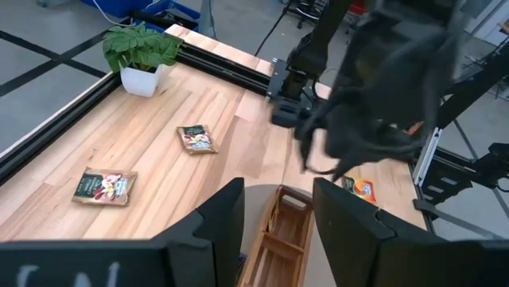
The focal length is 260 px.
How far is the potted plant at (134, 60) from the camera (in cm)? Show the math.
Actual size ≈ 12.2 cm
Edges: (124, 86), (148, 28)
Apparent size = sqrt((148 - 124)^2 + (86 - 28)^2) = 63 px
Distance from the camera = focal length * actual size / apparent size = 260 * 12.2 / 63 = 50.3 cm
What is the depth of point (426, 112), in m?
0.21
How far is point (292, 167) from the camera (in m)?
0.54
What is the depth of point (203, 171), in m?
0.47
